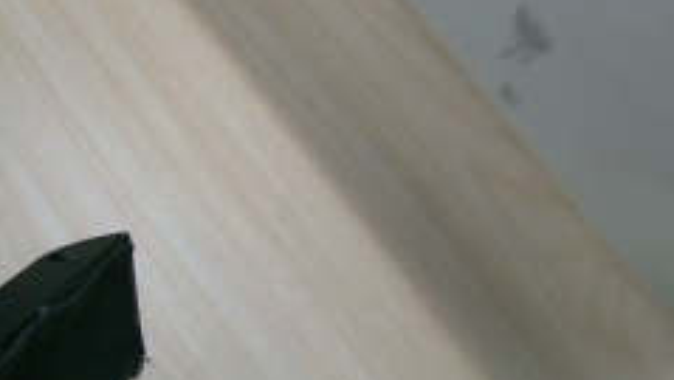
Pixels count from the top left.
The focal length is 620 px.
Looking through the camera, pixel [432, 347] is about 0.27 metres away.
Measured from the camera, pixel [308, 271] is 0.28 metres away.
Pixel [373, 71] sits 0.30 metres from the camera.
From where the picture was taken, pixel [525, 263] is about 0.27 metres away.
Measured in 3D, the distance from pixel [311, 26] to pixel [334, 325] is 0.14 metres.
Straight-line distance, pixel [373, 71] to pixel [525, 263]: 0.11 metres.
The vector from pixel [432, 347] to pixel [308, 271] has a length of 0.07 metres.
